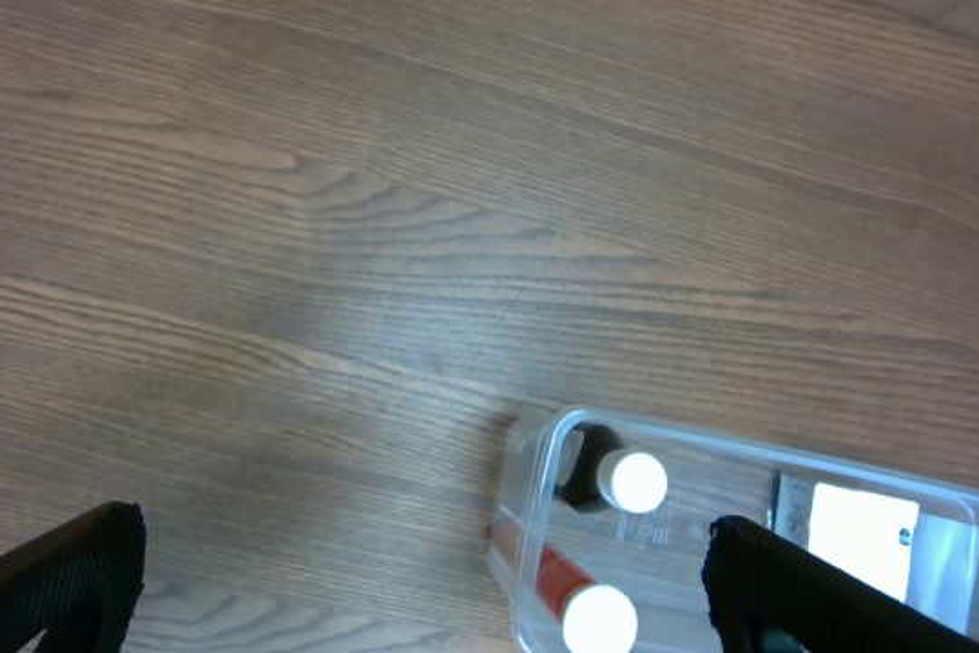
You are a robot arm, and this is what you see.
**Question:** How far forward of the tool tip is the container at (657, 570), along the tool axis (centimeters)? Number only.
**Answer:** 23

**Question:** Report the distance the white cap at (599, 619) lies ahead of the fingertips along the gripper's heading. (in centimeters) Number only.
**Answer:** 10

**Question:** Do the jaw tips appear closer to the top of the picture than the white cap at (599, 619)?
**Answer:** yes

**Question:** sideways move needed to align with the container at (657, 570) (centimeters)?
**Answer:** 17 to the right

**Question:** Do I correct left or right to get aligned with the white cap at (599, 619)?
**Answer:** right

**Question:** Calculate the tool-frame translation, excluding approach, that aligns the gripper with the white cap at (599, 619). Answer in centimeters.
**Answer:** 8 to the right; 15 down

